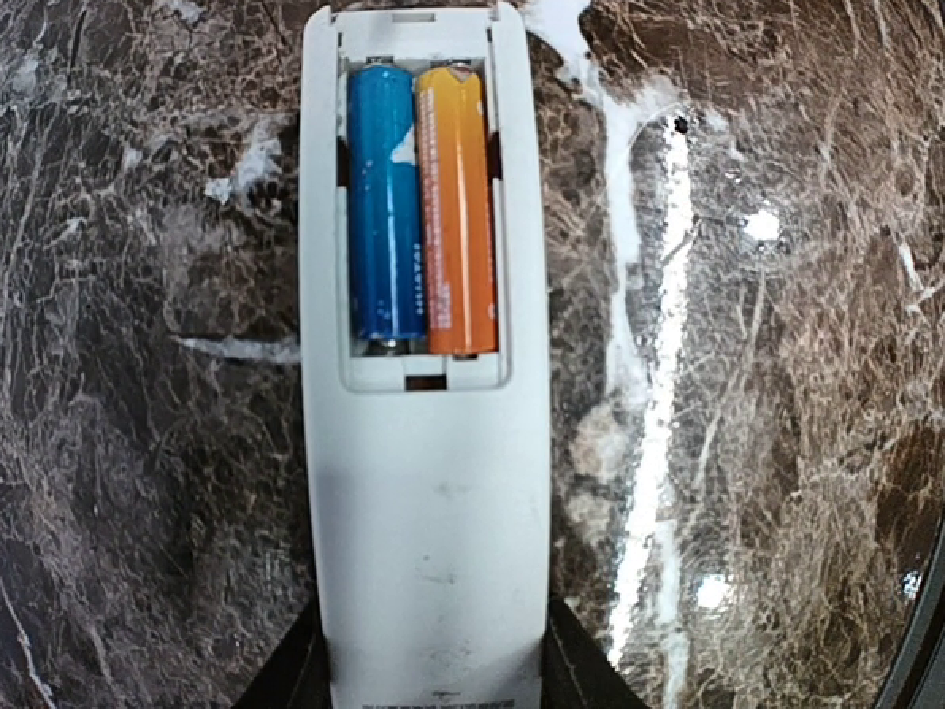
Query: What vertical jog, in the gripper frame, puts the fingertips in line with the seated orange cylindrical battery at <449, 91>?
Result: Shift 9 centimetres up.
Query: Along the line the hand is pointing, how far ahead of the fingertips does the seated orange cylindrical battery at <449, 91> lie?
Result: 2 centimetres ahead.
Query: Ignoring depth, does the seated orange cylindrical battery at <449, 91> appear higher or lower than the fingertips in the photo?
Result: The seated orange cylindrical battery at <449, 91> is higher in the photo.
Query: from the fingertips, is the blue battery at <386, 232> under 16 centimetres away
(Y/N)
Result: Y
